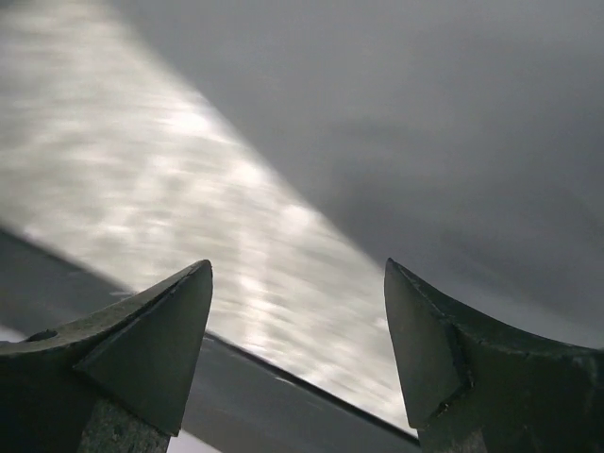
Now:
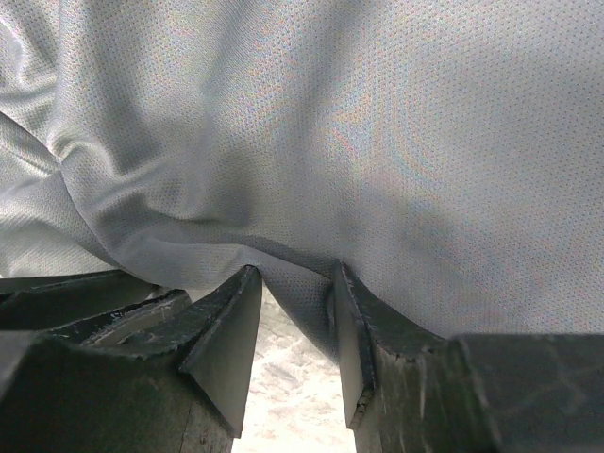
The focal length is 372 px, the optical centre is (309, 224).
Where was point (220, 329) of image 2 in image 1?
on the gripper
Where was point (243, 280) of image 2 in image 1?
on the gripper
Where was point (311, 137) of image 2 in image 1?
out of view
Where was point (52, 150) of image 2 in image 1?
out of view
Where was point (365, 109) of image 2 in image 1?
out of view
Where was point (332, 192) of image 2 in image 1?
out of view
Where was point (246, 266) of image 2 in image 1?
on the gripper
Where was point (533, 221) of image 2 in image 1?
out of view
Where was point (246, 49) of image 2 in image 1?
out of view
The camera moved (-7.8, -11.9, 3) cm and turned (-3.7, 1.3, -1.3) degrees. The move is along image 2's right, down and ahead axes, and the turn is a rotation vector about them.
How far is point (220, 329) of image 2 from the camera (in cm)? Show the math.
Same point in image 1: it moves with the camera, so can't triangulate
Estimated depth ≈ 8.4 cm
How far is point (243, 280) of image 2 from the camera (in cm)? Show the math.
Same point in image 1: it moves with the camera, so can't triangulate
Estimated depth ≈ 11.9 cm
